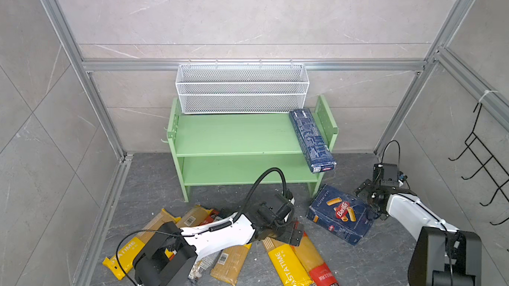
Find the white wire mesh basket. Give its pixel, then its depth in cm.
(197, 93), 101.9 cm
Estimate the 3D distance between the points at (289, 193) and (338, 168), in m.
0.471
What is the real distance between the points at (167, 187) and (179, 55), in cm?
50.3
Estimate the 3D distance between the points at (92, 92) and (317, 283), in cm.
101.9
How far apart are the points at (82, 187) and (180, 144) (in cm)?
42.7
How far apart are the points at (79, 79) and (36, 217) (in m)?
0.493
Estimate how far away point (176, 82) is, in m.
0.862
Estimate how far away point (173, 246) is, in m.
0.533
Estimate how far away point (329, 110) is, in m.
0.853
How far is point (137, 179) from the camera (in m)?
1.137
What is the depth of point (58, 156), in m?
0.851
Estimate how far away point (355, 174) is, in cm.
115.8
